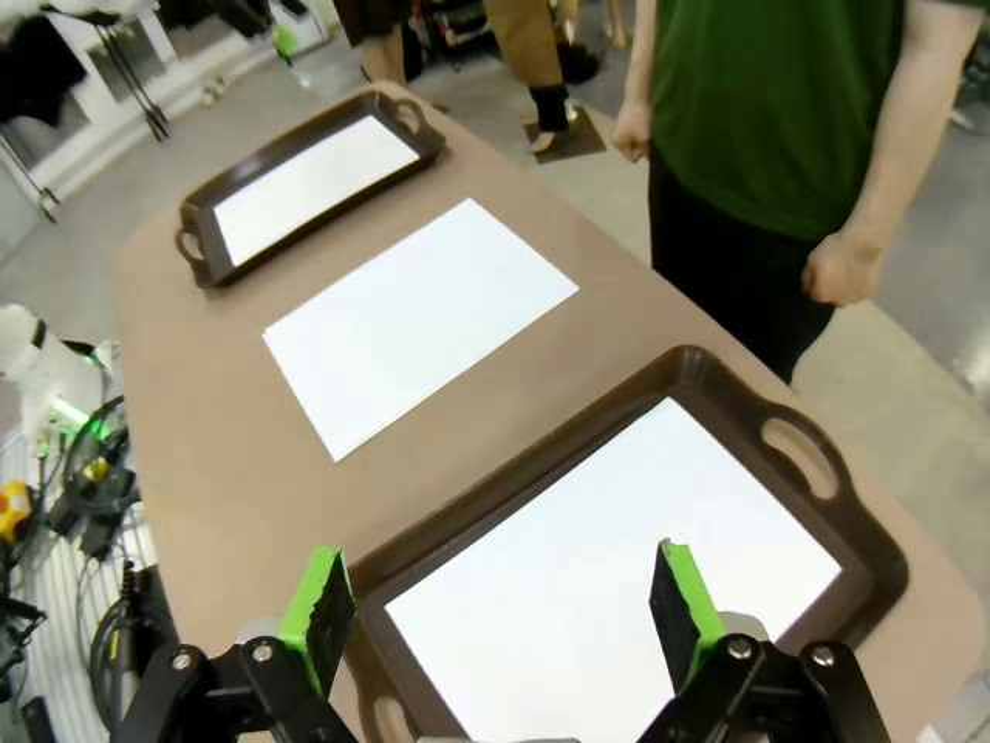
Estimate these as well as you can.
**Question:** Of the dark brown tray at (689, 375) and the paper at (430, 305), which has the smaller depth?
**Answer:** The dark brown tray

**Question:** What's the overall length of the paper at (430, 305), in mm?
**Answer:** Approx. 298 mm

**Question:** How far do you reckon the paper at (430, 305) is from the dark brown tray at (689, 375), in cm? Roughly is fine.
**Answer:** Approx. 28 cm

